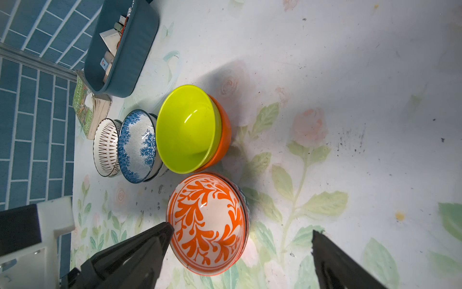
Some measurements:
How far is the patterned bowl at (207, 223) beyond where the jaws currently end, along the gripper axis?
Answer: Approx. 10.6 cm
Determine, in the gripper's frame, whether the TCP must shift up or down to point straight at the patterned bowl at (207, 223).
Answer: Down
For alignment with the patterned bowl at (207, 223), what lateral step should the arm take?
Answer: Left 3.9 cm
